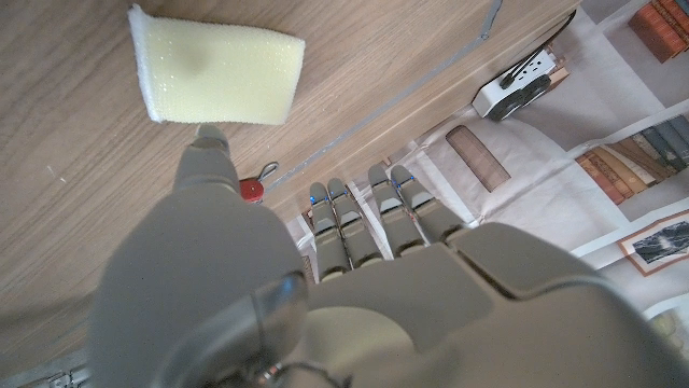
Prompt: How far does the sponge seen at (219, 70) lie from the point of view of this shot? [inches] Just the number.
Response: 6.7

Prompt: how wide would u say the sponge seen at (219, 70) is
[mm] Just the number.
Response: 72

